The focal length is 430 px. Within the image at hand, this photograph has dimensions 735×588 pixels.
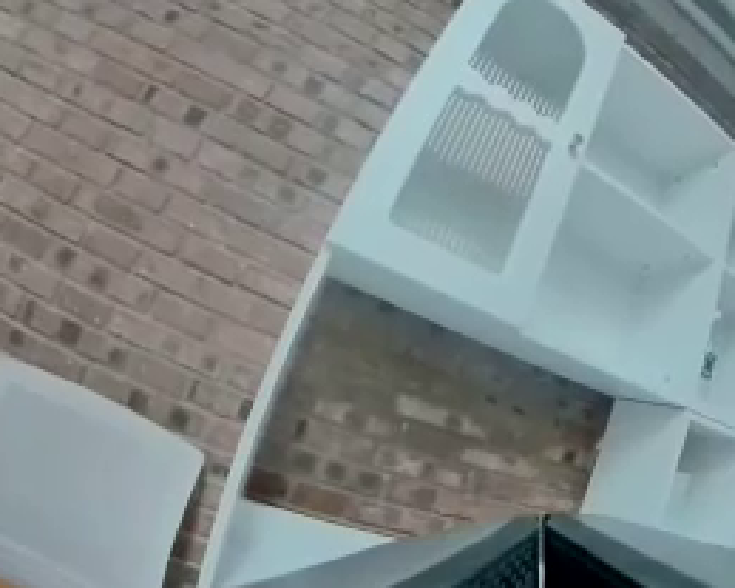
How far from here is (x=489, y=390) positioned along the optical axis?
35.35 inches

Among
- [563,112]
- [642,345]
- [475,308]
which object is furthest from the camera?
[642,345]

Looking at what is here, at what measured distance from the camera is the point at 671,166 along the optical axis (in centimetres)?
88.4

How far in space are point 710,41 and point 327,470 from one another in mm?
1788

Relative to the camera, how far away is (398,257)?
57.1 centimetres

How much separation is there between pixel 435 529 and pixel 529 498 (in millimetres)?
233

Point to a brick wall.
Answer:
[63, 78]

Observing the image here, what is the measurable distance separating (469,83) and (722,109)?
126.4 centimetres

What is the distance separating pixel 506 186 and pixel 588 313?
43.5 cm

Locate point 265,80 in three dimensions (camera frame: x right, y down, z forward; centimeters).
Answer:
(-23.2, -43.6, 90.5)

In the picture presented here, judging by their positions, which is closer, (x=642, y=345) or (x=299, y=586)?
(x=299, y=586)

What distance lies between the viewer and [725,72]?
1132 millimetres

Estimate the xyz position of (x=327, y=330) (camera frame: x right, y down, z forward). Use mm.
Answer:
(-77, 70, 865)

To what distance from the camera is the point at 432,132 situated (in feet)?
2.015

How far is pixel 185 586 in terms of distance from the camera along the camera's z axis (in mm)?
777

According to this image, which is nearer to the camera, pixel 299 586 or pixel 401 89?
pixel 299 586

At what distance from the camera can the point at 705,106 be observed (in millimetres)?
1117

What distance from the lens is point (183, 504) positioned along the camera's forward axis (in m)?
0.718
